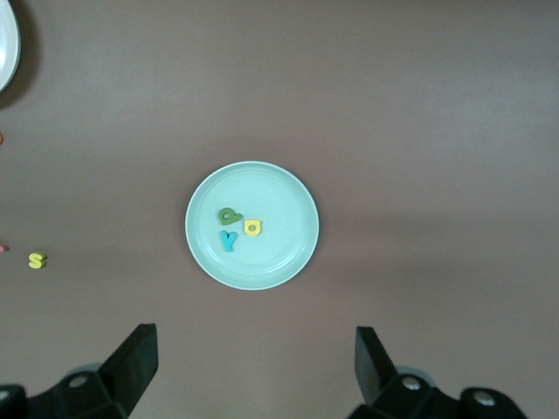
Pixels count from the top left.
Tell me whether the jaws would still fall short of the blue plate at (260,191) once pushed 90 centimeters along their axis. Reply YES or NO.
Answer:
NO
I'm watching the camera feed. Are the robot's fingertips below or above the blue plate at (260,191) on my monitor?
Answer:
below
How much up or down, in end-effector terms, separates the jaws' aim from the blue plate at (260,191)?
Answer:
4.8 centimeters up
